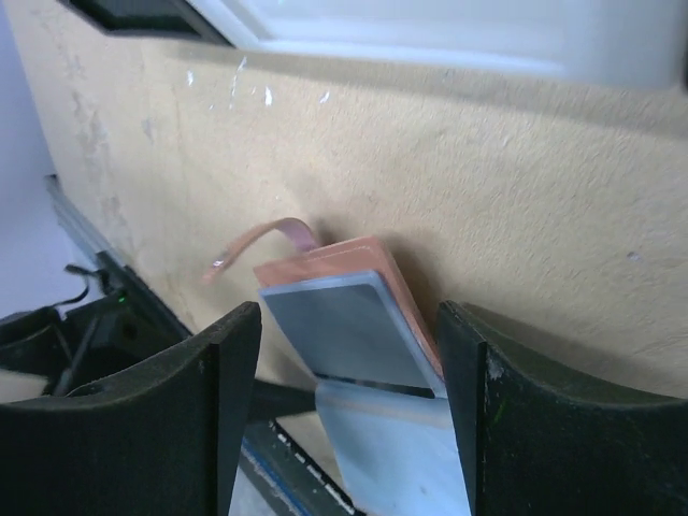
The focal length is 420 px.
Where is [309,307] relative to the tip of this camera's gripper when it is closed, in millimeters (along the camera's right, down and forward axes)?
(-18, 4, 39)

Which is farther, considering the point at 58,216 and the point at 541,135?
the point at 58,216

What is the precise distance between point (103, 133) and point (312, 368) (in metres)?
0.294

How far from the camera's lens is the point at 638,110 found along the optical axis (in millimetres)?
94

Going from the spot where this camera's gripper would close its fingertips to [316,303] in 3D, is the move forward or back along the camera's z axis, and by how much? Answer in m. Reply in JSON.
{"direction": "forward", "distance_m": 0.033}

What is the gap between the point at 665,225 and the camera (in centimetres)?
9.8

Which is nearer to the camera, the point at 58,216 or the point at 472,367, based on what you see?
the point at 472,367

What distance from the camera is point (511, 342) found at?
0.102 meters

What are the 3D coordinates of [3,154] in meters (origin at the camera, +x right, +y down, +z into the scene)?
(-0.451, -0.142, 0.540)

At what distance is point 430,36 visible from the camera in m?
0.086

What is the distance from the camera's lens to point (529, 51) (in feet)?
0.247

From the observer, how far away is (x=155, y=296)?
16.62 inches

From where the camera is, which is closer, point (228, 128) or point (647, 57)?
point (647, 57)

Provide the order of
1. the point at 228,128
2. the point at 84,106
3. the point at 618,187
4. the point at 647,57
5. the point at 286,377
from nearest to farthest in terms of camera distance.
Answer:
1. the point at 647,57
2. the point at 618,187
3. the point at 228,128
4. the point at 286,377
5. the point at 84,106

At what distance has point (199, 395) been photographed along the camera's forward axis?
8.9 cm

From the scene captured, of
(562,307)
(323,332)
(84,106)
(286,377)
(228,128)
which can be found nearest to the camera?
(562,307)

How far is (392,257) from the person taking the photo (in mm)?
152

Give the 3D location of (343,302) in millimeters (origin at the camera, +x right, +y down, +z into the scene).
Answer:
(-3, 16, 170)

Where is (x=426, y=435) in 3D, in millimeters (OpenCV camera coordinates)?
(31, 70, 171)

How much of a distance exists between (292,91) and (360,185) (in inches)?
1.96

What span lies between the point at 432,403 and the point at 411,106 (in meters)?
0.110

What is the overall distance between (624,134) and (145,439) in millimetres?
117

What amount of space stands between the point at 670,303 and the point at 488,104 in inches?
2.73

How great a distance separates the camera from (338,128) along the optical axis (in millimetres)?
162

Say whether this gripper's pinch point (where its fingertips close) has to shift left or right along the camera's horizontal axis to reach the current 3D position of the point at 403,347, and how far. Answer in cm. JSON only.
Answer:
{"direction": "right", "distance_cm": 2.1}

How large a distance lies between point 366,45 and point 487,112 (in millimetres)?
40

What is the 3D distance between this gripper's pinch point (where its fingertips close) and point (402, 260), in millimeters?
30
